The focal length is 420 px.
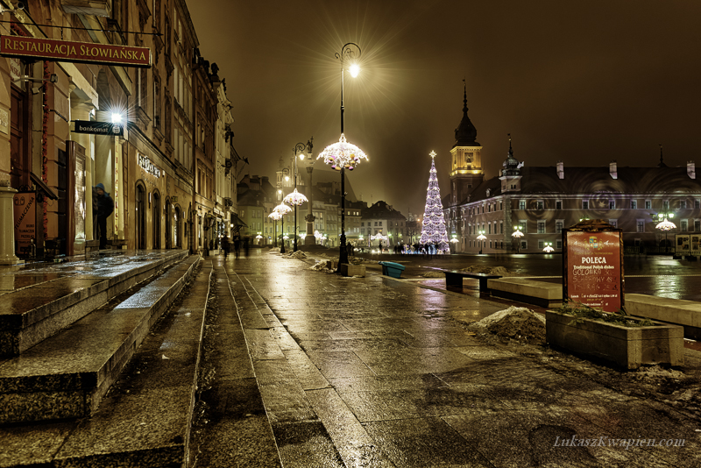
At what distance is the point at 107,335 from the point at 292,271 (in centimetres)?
1539

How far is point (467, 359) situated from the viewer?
5.00 m

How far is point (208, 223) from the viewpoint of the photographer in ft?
145

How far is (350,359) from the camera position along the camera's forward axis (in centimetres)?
498

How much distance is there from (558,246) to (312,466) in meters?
86.6

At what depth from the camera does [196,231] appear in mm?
35844

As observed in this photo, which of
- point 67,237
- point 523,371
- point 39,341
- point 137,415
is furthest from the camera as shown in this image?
point 67,237

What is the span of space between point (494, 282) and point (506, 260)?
2579 cm

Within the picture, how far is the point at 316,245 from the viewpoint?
53375 millimetres

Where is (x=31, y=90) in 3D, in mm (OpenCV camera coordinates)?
(-7507, -3377, 9875)

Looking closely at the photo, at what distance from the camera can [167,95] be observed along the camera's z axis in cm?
2531

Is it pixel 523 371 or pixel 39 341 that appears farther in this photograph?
pixel 523 371

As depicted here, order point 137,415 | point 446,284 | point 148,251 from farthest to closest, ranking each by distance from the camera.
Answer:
point 148,251
point 446,284
point 137,415

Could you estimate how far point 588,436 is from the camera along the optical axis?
119 inches

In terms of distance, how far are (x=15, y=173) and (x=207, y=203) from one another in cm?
3398

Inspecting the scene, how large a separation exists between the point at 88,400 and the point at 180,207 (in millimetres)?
28374

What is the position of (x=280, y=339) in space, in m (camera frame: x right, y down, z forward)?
(-0.98, 1.48, 5.88)

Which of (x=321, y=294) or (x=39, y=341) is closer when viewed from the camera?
(x=39, y=341)

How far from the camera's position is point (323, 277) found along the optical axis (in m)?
15.9

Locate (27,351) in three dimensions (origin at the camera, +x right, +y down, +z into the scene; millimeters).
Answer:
(-2140, 781, 2777)

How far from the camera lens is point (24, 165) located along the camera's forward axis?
9.70 metres

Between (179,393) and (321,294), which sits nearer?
(179,393)

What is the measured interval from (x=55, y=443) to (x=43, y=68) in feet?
36.4
